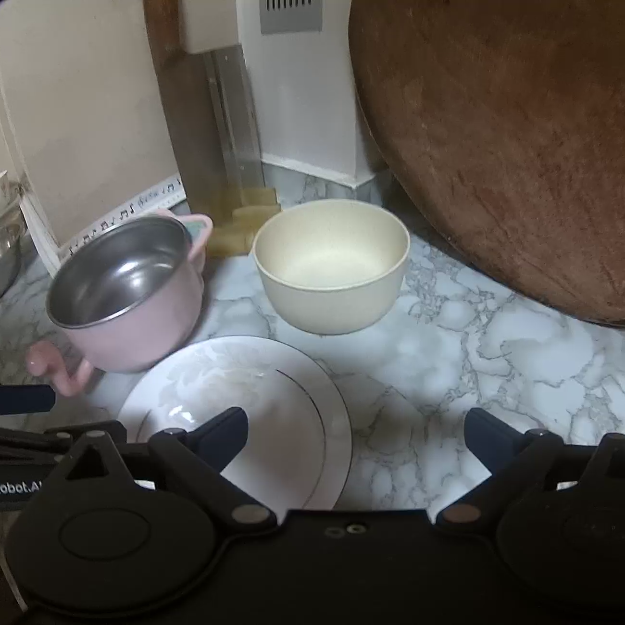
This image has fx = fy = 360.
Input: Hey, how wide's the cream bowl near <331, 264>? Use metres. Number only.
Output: 0.108
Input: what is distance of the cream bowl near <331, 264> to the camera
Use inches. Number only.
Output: 12.3
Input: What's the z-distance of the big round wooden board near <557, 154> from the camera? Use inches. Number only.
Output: 7.7
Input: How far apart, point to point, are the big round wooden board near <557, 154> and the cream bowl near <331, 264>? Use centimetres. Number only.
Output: 20.7
